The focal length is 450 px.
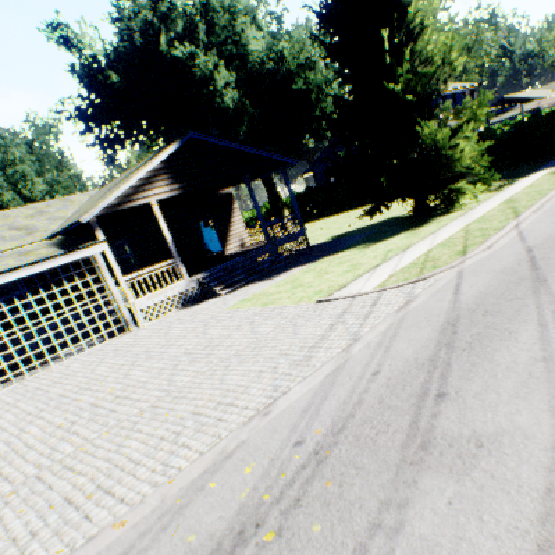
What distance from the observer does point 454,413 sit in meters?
4.87

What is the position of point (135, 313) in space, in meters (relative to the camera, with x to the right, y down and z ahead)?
(-5.43, 1.52, 18.43)

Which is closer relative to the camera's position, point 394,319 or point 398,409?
point 398,409

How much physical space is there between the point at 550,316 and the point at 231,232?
22502 millimetres

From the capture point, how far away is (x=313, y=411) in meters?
6.26

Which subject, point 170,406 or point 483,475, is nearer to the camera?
point 483,475

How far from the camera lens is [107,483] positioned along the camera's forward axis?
643 cm

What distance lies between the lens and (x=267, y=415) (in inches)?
262

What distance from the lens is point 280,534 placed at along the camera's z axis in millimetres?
4098

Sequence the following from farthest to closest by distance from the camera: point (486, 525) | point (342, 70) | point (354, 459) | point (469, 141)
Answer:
point (342, 70) > point (469, 141) > point (354, 459) > point (486, 525)

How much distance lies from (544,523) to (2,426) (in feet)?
40.8

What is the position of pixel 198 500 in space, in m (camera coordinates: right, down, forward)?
(-0.91, 2.63, 5.21)

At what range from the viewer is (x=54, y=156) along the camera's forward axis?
75435mm

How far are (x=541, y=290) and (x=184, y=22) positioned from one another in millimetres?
33028

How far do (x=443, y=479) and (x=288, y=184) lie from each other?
21.2 m

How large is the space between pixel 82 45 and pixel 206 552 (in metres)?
39.7

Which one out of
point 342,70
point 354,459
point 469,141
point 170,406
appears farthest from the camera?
point 342,70

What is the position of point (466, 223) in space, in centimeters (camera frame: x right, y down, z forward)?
(684, -193, 1544)

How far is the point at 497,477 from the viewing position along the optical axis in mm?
3674

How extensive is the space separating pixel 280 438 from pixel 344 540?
2227 mm

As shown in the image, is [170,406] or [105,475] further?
[170,406]

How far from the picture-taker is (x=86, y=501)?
20.2ft

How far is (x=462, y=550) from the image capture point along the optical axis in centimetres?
312
